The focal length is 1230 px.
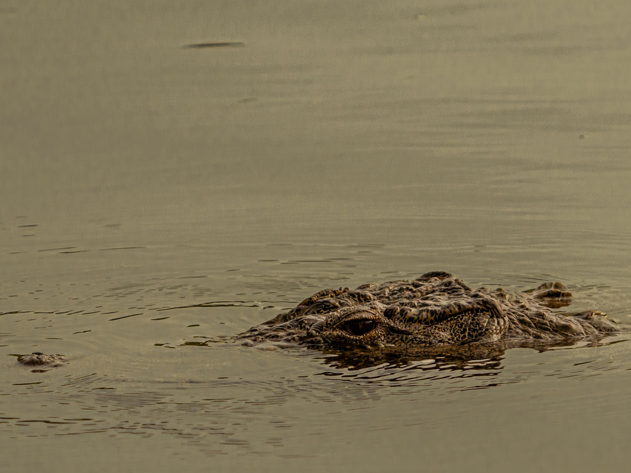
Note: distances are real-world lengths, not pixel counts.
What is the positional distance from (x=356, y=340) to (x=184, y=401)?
182 cm

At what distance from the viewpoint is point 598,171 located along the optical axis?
1552cm

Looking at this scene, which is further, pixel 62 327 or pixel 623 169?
pixel 623 169

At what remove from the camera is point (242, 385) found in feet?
31.9

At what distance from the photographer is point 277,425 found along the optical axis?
894cm

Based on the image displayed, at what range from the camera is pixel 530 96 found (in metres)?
18.6

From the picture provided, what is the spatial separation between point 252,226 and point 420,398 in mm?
5314

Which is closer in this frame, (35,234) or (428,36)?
(35,234)

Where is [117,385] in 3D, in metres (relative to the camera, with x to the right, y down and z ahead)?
(-1.56, 1.18, 9.73)

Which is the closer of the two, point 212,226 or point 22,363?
point 22,363

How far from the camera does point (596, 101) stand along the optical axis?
715 inches

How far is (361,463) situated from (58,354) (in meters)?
3.36

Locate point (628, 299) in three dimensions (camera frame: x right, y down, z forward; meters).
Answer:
(3.00, 0.60, 11.73)

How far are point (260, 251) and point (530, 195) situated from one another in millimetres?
3518

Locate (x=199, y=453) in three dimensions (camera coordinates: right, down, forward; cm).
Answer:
(-81, 151, 853)

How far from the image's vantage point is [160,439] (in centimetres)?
876

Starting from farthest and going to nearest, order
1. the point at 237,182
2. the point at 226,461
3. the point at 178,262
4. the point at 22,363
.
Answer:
1. the point at 237,182
2. the point at 178,262
3. the point at 22,363
4. the point at 226,461

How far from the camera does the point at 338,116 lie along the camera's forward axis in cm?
1794

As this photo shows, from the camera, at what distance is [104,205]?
1526 centimetres

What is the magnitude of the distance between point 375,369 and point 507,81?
10.2 metres

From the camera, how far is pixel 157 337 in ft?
35.8

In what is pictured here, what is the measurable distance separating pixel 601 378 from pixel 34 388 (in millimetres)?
4492

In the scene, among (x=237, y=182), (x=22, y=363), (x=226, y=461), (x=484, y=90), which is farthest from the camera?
(x=484, y=90)
